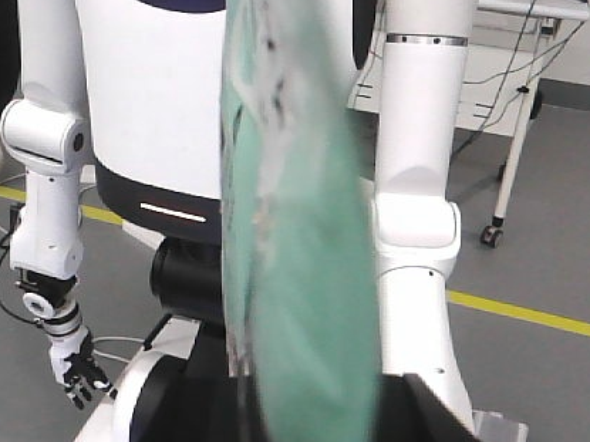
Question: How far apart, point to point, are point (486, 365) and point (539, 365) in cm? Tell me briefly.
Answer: 14 centimetres

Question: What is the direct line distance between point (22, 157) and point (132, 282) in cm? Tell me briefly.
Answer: The distance is about 109 centimetres.

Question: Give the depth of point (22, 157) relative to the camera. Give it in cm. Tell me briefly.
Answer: Estimated at 91 centimetres.

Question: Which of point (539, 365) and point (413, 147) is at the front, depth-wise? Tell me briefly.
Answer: I'd say point (413, 147).

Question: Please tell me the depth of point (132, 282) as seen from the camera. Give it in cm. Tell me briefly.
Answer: Around 197 centimetres.

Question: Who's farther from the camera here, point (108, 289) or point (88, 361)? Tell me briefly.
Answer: That would be point (108, 289).

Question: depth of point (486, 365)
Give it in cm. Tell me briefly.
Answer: I'd estimate 178 centimetres.

